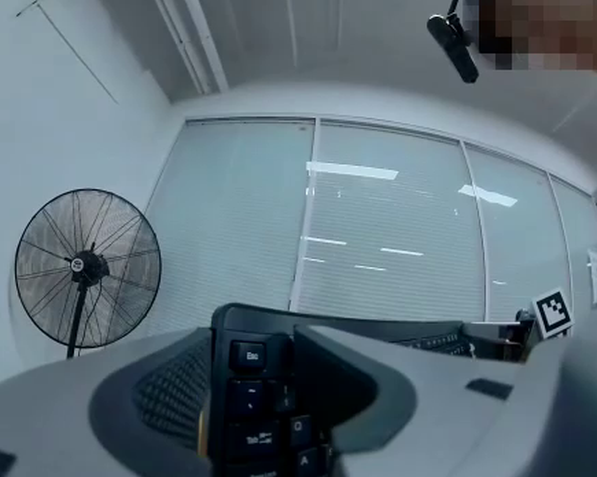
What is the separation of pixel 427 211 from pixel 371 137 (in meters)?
0.598

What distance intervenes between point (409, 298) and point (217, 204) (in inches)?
46.73

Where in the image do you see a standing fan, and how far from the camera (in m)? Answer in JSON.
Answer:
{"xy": [85, 266], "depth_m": 0.635}

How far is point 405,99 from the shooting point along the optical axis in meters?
1.427

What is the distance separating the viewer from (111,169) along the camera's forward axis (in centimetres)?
97.4

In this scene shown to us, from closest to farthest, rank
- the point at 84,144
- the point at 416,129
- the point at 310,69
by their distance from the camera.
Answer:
the point at 84,144 → the point at 416,129 → the point at 310,69

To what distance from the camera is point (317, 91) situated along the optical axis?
57.03 inches

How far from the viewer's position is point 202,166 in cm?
126.0

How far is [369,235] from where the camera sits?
1130 millimetres

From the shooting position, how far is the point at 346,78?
1500 mm

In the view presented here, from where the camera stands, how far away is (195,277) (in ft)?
3.405

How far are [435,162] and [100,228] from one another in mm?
2008

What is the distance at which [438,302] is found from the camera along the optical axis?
1.021 metres

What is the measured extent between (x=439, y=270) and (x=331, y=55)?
6.691 feet

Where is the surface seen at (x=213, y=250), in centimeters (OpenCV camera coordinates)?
(-47.2, 6.8, 109.0)

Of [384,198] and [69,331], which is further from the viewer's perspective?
[384,198]

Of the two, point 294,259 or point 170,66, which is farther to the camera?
point 170,66

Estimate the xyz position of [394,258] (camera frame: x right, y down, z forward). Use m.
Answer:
(0.511, 0.105, 1.092)
